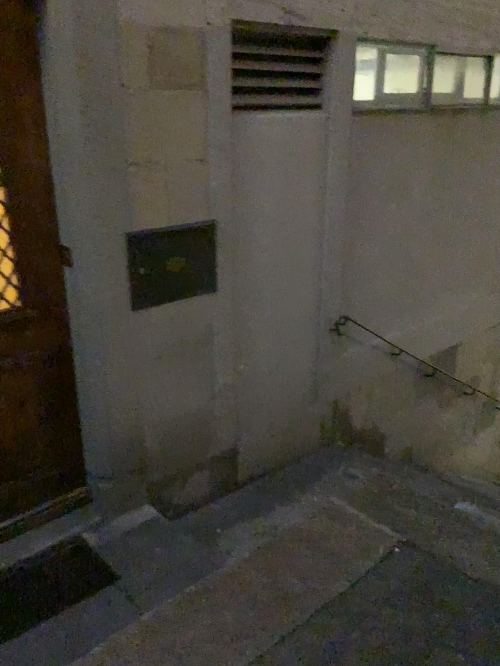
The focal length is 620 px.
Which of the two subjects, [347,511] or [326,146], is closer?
[347,511]

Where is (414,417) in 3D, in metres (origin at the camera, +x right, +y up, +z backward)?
(1.23, -0.64, -4.69)

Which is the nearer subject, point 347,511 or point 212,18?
point 347,511

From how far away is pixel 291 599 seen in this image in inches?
71.8

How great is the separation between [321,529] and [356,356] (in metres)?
1.96

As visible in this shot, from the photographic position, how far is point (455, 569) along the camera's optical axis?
197 cm

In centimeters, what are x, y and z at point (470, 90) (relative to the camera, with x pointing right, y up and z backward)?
(143, 158, -402)

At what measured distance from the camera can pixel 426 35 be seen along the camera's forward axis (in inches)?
141

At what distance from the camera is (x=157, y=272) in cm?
277

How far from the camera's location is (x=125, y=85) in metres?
2.41

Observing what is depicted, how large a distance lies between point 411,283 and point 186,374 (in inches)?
75.4

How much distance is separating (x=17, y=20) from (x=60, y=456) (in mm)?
1826

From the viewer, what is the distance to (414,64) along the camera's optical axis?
3.79m

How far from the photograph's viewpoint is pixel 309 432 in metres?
3.88

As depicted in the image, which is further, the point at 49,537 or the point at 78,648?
the point at 49,537

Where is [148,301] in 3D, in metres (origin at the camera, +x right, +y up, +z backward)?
(-0.46, 0.14, -2.79)

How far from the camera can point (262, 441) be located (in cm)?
360

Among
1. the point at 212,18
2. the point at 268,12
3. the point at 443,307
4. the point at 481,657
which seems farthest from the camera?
the point at 443,307

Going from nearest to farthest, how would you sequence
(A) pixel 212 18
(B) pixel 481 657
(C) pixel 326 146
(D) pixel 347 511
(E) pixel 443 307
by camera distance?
(B) pixel 481 657
(D) pixel 347 511
(A) pixel 212 18
(C) pixel 326 146
(E) pixel 443 307

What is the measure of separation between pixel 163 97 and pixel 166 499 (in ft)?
6.32

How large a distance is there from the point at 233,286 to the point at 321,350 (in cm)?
83

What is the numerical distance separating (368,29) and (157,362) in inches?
81.2

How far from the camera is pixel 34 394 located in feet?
8.87
